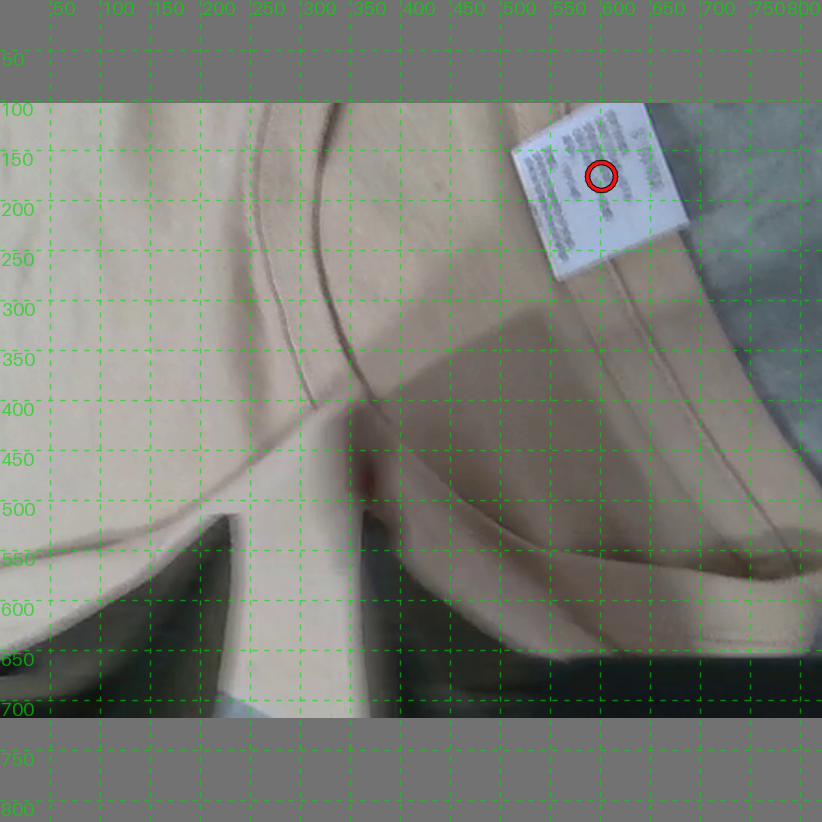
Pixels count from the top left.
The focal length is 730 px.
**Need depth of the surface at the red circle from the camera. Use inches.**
6.2 inches

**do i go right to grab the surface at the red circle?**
yep

